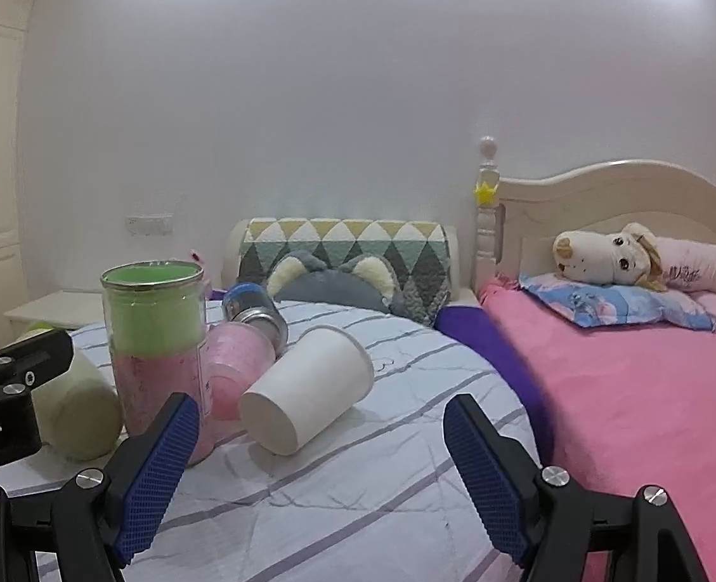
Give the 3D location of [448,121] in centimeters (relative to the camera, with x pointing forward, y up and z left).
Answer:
(122.4, 57.4, -31.6)

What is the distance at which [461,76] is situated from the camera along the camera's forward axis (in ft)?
3.85

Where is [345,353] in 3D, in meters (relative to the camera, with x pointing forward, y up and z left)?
(0.285, -0.046, 0.009)

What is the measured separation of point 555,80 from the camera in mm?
1138

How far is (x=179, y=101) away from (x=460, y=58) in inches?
41.33

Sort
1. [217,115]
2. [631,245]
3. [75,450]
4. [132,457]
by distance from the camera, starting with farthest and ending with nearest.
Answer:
[217,115]
[631,245]
[75,450]
[132,457]

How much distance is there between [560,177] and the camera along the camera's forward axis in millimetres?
1218

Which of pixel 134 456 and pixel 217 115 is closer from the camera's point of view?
pixel 134 456

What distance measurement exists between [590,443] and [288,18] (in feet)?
4.93

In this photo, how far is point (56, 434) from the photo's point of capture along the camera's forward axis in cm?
18.7

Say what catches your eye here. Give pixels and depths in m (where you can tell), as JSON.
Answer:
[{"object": "plush dog", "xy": [644, 259], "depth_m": 1.037}, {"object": "pink bed", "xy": [676, 403]}, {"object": "blue-capped metal bottle", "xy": [257, 307], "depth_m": 0.400}, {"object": "pink cup", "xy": [240, 365], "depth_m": 0.292}, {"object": "round striped tabletop", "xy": [327, 530], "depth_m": 0.183}, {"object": "white paper cup", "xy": [306, 390], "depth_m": 0.252}]

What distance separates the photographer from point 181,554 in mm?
153

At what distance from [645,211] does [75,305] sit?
2.36 m

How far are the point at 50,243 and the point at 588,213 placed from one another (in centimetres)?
238.0

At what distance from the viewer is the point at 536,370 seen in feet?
2.40

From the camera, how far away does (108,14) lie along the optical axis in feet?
3.77

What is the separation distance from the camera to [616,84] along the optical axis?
1108 mm
